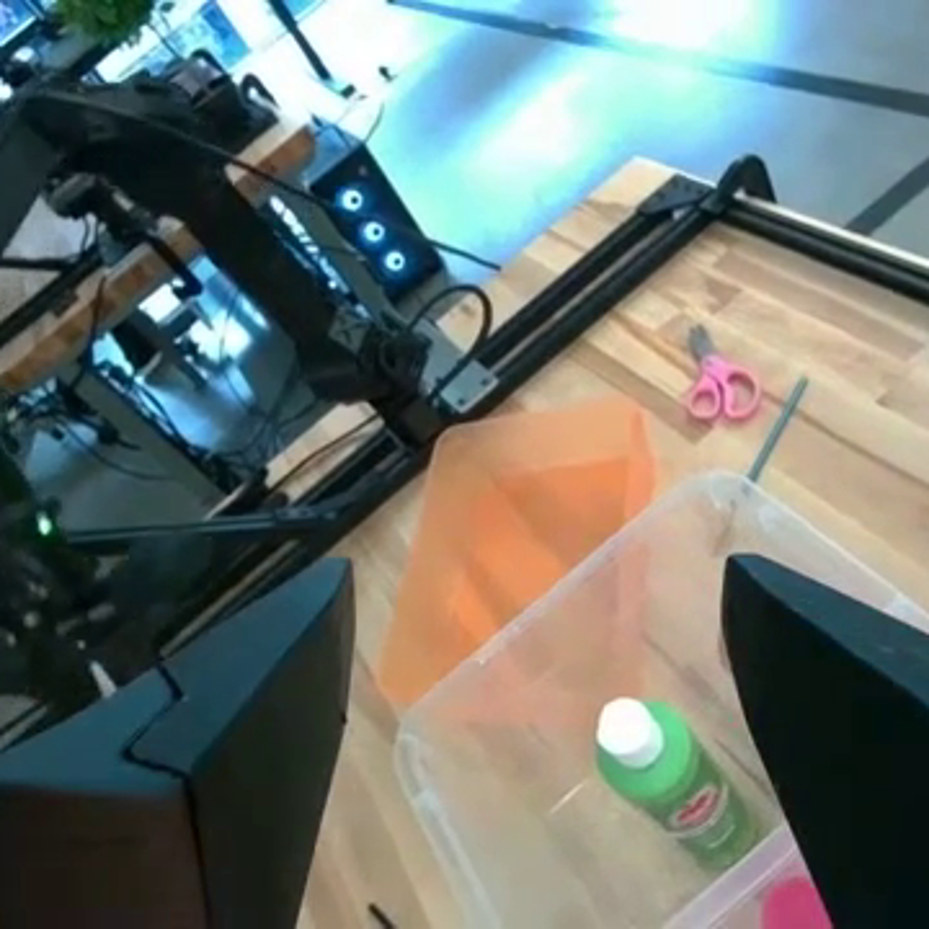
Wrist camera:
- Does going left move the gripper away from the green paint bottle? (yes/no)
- Yes.
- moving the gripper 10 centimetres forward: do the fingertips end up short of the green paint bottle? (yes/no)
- Yes.
